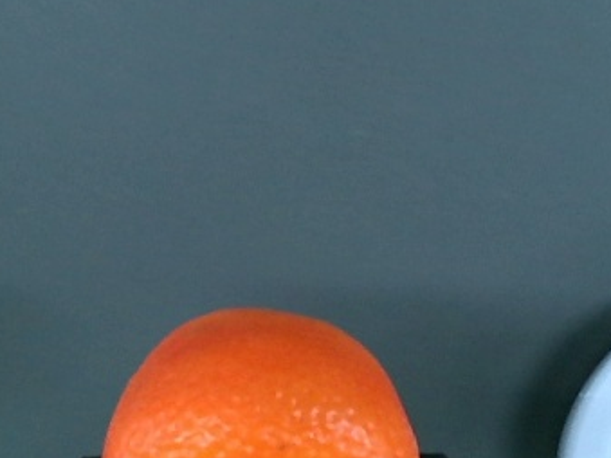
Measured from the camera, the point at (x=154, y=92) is 37.5 cm away.
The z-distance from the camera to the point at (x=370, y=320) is 41.7 cm.
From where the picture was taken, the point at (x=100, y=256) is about 39.4 cm away.
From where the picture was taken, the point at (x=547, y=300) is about 42.4 cm away.
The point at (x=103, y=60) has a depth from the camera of 36.9 cm.
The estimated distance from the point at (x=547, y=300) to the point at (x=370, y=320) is 10.9 cm.
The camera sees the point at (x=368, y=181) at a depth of 39.7 cm.
